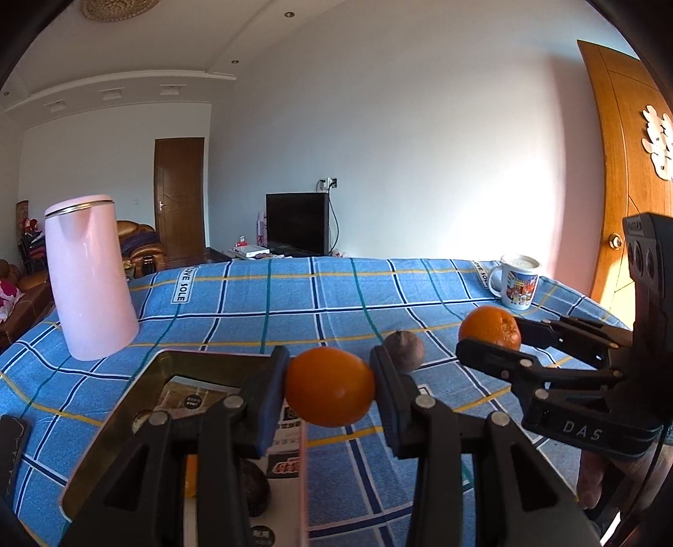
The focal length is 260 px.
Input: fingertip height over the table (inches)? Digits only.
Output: 3.9
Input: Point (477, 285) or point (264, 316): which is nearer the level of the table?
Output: point (264, 316)
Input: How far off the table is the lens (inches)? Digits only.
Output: 7.0
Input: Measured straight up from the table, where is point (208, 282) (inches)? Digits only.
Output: 1.6
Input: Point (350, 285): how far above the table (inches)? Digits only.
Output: 1.1
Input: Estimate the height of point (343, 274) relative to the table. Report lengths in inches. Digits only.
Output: 1.7
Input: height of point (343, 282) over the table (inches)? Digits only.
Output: 1.3
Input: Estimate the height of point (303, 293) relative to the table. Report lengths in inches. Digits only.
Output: 0.9
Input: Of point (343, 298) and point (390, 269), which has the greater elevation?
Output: point (390, 269)
